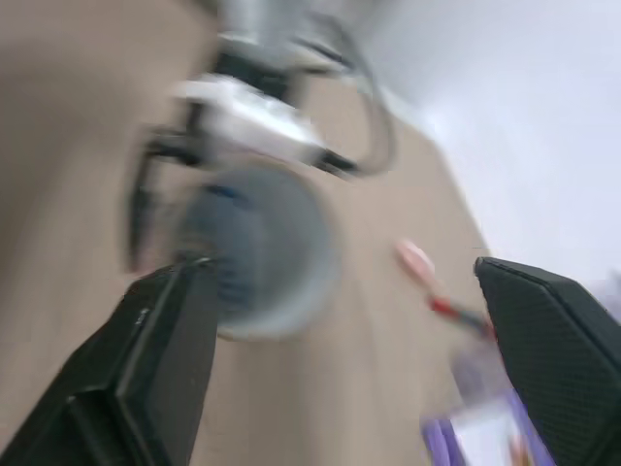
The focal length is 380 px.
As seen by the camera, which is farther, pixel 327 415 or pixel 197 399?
pixel 327 415

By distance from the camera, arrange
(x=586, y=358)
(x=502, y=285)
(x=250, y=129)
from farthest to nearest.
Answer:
(x=250, y=129) > (x=502, y=285) > (x=586, y=358)

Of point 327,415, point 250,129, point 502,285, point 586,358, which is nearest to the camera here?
point 586,358

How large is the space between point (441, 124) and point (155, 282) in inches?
32.64

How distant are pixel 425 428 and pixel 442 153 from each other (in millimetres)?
590

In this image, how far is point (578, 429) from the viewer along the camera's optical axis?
64 millimetres

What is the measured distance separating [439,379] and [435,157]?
52.9 centimetres

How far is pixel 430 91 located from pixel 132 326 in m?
0.90

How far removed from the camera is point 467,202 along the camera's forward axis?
2.383 feet

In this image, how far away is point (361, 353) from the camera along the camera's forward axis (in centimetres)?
34.3

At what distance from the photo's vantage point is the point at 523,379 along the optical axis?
0.08m

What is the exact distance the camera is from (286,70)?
0.25 m

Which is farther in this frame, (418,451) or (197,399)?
(418,451)

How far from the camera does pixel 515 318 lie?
8.3cm

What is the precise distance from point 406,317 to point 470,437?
5.25 inches

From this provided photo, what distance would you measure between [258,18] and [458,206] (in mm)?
601

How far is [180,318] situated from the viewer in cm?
6.9

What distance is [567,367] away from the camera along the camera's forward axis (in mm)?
67

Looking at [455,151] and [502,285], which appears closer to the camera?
[502,285]

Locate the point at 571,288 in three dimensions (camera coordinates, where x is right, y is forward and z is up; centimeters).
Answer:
(5.0, 7.3, -1.0)

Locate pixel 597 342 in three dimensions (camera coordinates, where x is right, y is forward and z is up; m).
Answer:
(0.046, 0.062, -0.017)

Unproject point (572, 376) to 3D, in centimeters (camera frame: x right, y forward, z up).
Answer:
(4.5, 6.6, -2.4)

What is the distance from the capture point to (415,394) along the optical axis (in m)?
0.35
